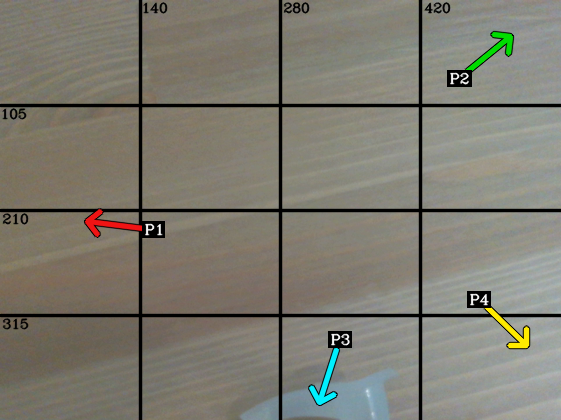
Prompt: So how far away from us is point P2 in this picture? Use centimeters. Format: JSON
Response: {"result_cm": 19.3}

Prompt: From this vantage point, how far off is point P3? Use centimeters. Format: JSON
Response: {"result_cm": 14.8}

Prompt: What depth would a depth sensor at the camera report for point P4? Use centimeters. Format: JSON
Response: {"result_cm": 15.6}

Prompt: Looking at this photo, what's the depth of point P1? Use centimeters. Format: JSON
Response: {"result_cm": 16.9}

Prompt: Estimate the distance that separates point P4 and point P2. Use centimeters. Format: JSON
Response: {"result_cm": 11.0}

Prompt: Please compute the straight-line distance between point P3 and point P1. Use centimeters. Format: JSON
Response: {"result_cm": 9.0}

